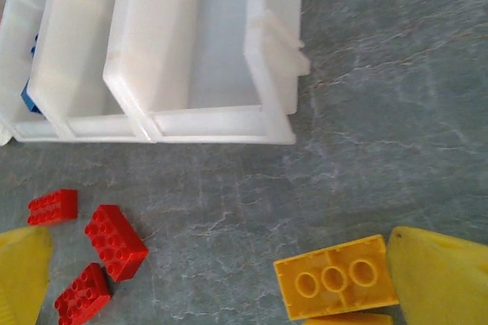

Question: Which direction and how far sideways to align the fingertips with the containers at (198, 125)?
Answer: 1.5 cm left.

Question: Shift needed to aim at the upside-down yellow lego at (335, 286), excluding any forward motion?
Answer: 6.3 cm right, 8.8 cm down.

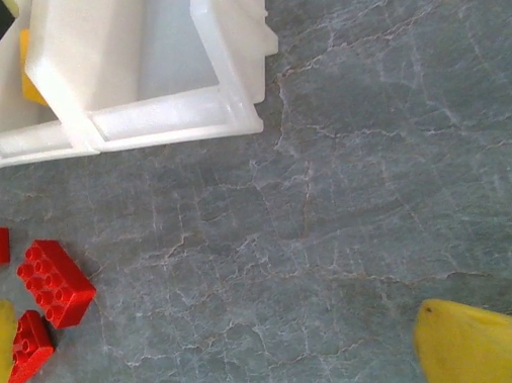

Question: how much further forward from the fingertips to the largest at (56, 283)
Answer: Around 14.6 cm.

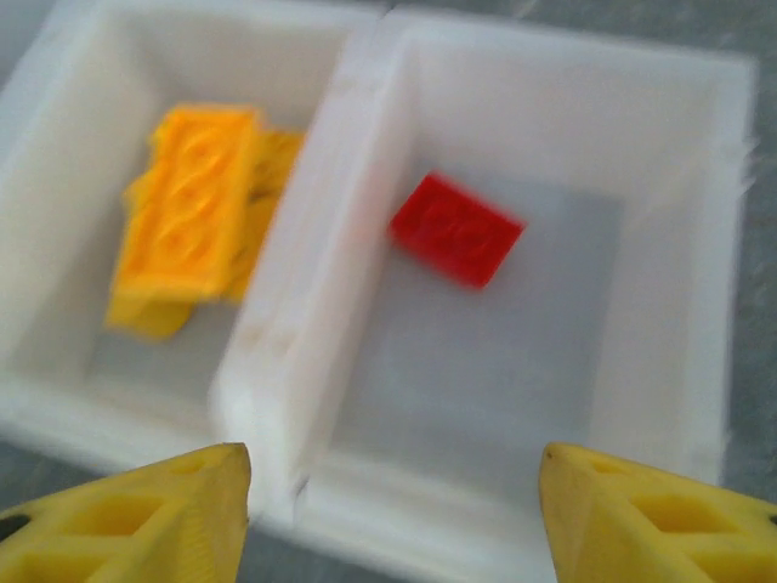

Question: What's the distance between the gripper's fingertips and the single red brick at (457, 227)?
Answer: Around 12.4 cm.

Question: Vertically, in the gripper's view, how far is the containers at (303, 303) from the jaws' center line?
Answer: 0.9 cm up.

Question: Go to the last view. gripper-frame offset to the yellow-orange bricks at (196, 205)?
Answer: 6.3 cm left, 3.0 cm up, 7.7 cm forward.

